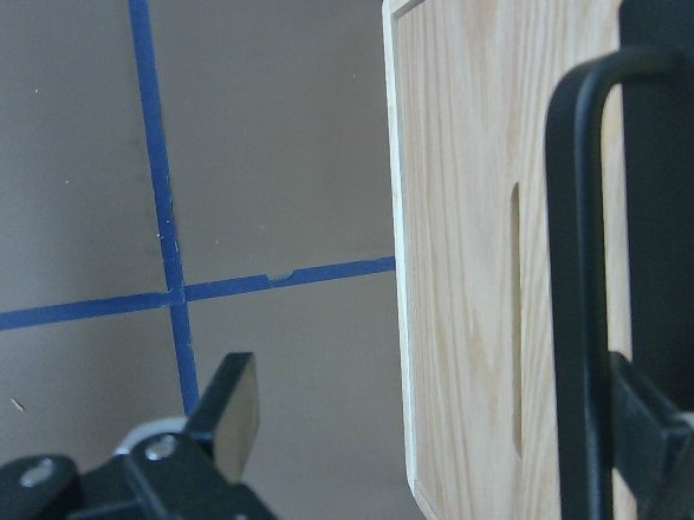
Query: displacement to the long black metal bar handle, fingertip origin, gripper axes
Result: right: 3.6 cm, up: 7.1 cm, back: 1.0 cm
